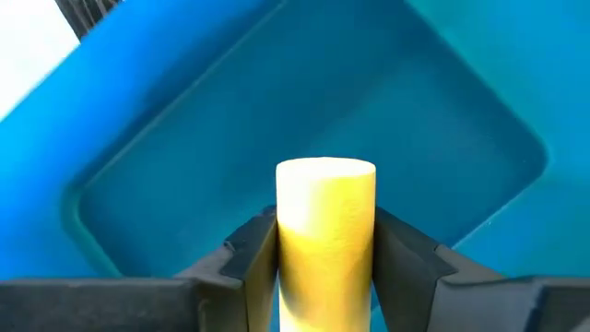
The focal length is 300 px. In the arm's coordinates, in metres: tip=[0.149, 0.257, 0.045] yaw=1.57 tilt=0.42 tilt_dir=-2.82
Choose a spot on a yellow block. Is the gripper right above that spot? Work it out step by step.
Yellow block: pixel (324, 199)
Going straight down, the gripper lands at: (324, 220)
Offset right in the image: about 0.002 m
Offset up in the image: about 0.009 m
Image right, in the arm's axes = (cos(yaw), sin(yaw)) = (cos(1.57), sin(1.57)) = (0.001, 1.000)
Image up, in the arm's axes = (-sin(yaw), cos(yaw)) = (-1.000, 0.001)
Move = offset right * image right + offset up * image up = 0.002 * (0.001, 1.000) + 0.009 * (-1.000, 0.001) = (-0.009, 0.002) m
New position = tip + move = (0.149, 0.257) + (-0.009, 0.002) = (0.140, 0.259) m
Distance to move = sqrt((-0.009)^2 + 0.002^2) = 0.009 m
Lined up (within 0.02 m)? 0.009 < 0.02, so yes
